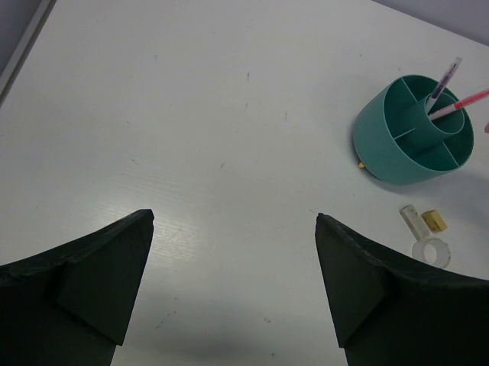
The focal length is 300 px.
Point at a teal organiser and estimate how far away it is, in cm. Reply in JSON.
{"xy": [386, 142], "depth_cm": 39.5}
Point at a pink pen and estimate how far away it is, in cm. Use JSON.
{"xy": [474, 98], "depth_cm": 37.2}
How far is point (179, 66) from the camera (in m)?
0.444
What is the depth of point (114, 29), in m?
0.435
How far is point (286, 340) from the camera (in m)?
0.376
